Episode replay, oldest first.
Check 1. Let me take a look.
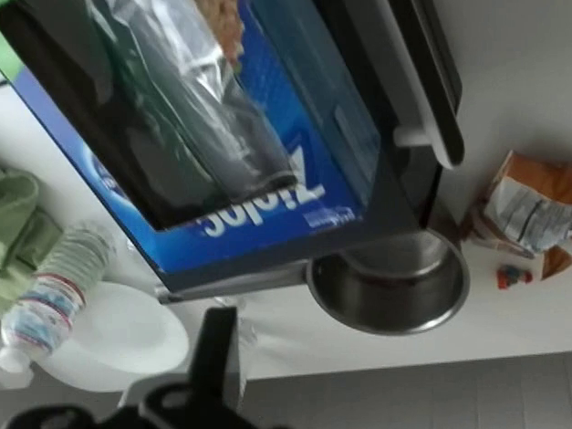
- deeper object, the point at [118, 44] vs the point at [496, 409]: The point at [496, 409]
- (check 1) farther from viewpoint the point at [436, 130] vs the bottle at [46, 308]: The bottle at [46, 308]
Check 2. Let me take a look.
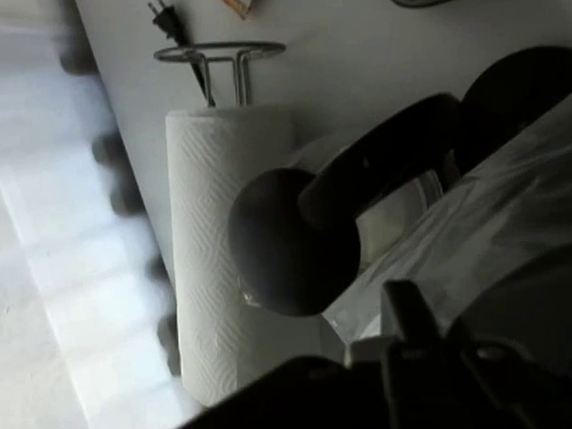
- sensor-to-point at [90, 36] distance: 0.809 m
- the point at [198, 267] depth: 0.656 m
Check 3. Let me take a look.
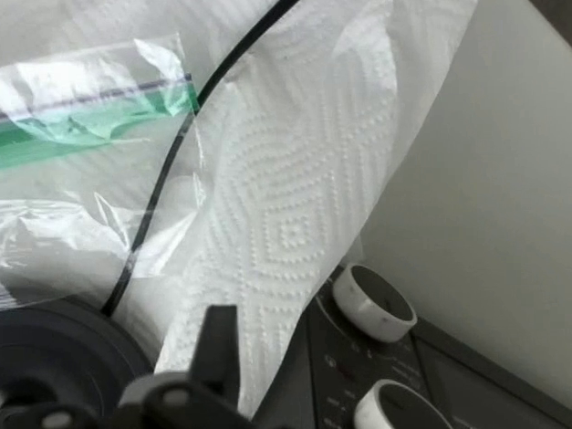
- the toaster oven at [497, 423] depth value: 0.335 m
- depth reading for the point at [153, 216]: 0.361 m
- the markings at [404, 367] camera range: 0.314 m
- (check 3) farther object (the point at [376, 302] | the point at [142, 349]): The point at [142, 349]
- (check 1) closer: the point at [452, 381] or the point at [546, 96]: The point at [546, 96]
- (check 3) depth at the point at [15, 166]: 0.342 m
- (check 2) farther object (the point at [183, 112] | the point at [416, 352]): The point at [183, 112]
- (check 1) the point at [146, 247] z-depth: 0.369 m
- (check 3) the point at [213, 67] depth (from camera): 0.337 m
